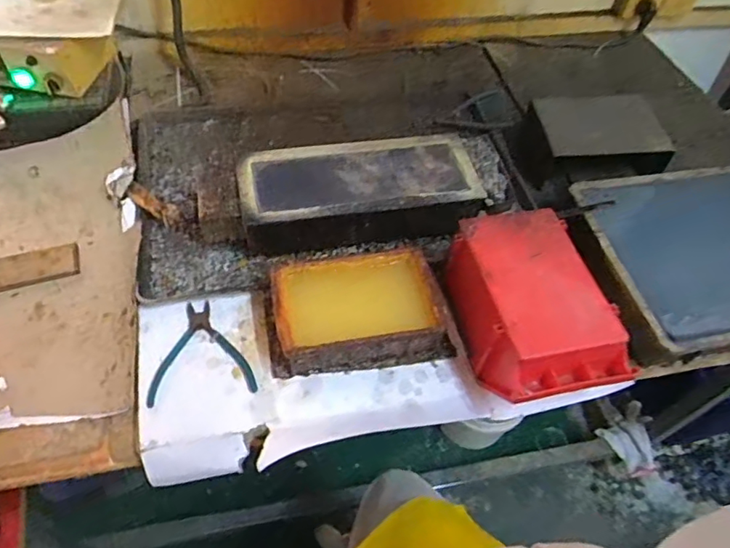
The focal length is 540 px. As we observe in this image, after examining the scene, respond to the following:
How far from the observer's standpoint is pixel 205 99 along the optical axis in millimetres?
1016

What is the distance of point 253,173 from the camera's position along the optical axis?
76.9 centimetres

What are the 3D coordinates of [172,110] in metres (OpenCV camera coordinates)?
(-0.344, -0.293, 0.959)

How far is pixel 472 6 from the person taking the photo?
1238 millimetres

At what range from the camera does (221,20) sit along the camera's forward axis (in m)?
1.10

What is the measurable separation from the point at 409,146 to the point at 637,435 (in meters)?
1.05

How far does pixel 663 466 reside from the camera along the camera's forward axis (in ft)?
5.09

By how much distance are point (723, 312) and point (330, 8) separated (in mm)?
1157

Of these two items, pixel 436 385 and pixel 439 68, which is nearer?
pixel 436 385

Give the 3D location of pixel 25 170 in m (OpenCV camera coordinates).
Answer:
(-0.559, -0.170, 0.883)

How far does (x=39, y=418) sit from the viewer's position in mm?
652

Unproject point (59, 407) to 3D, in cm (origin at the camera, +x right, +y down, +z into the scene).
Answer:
(-37.6, 16.4, 66.0)

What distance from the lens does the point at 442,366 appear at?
2.272 feet

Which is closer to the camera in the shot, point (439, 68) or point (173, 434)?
point (173, 434)

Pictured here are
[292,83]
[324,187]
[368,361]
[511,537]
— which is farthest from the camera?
[511,537]

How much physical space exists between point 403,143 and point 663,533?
4.139 feet

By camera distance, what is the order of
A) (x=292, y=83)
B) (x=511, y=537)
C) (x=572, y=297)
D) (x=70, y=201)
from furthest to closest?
(x=511, y=537) > (x=292, y=83) > (x=70, y=201) > (x=572, y=297)

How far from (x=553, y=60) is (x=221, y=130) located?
76.5cm

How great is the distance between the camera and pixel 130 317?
0.69 meters

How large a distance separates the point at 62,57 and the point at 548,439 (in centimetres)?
145.6

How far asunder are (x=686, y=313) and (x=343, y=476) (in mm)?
993

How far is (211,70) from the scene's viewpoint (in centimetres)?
107.9

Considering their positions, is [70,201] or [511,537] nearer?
[70,201]
